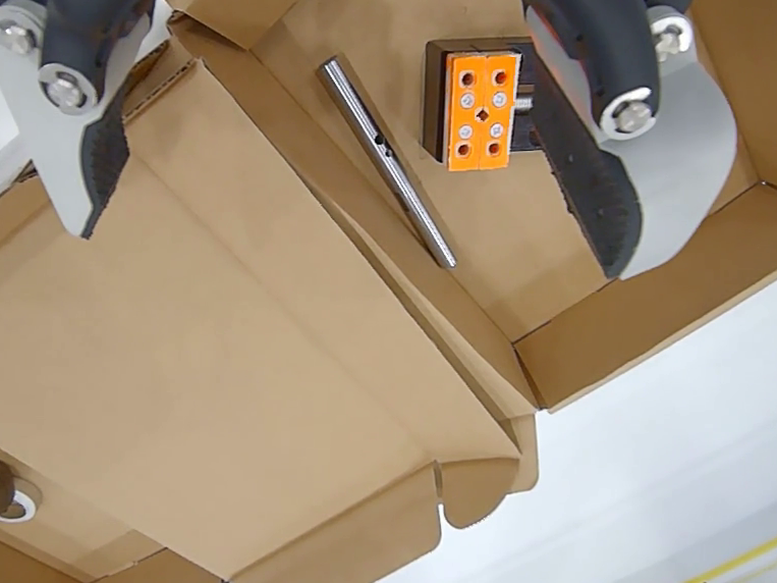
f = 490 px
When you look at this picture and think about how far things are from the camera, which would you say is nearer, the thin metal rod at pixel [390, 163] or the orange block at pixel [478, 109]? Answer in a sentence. Of the thin metal rod at pixel [390, 163] and the orange block at pixel [478, 109], the one in front from the camera's view is the orange block.
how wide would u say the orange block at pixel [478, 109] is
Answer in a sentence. Side to side, the width of the orange block at pixel [478, 109] is about 1.4 inches.
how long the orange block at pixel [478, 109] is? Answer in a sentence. Tip to tip, the orange block at pixel [478, 109] measures about 2.2 inches.
